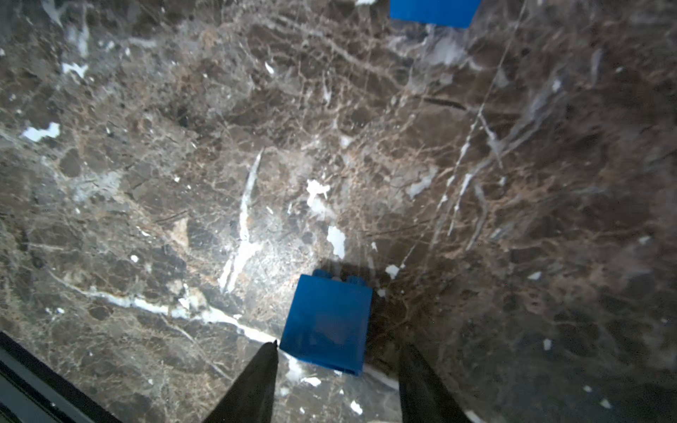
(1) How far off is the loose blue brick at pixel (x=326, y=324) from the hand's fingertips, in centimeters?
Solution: 1.2 centimeters
